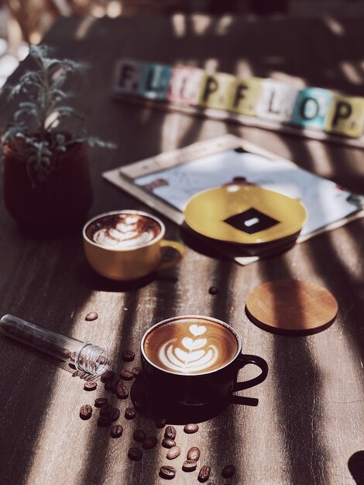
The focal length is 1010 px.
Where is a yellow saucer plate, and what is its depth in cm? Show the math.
Pixel: (244, 214)
Endpoints: (183, 211), (306, 218)
Size in the image = √((306 − 183)² + (218 − 211)²) = 123 px
Real size ≈ 14.7 cm
Distance = focal length × real size ÷ size in the image = 1010 × 14.7 ÷ 123 = 120.7 cm
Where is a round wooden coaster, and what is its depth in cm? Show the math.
Pixel: (291, 307)
Endpoints: (246, 304), (337, 310)
Size in the image = √((337 − 246)² + (310 − 304)²) = 91 px
Real size ≈ 9.5 cm
Distance = focal length × real size ÷ size in the image = 1010 × 9.5 ÷ 91 = 105.4 cm
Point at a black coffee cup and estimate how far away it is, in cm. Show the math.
Pixel: (201, 380)
Endpoints: (144, 374), (266, 371)
Size in the image = √((266 − 144)² + (374 − 371)²) = 122 px
Real size ≈ 11.2 cm
Distance = focal length × real size ÷ size in the image = 1010 × 11.2 ÷ 122 = 92.7 cm
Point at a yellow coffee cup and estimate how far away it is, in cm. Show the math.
Pixel: (128, 245)
Endpoints: (84, 239), (183, 251)
Size in the image = √((183 − 84)² + (251 − 239)²) = 100 px
Real size ≈ 11.2 cm
Distance = focal length × real size ÷ size in the image = 1010 × 11.2 ÷ 100 = 113.1 cm
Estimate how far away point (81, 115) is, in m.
1.53
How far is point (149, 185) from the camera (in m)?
1.30
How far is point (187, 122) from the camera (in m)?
1.52
